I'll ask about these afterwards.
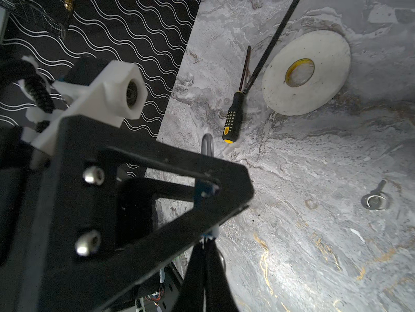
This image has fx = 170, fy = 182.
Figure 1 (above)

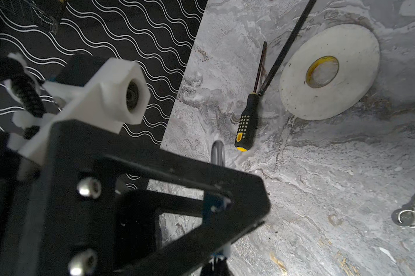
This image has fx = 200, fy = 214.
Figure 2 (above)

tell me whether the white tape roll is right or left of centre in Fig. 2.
right
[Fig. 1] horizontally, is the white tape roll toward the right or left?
right
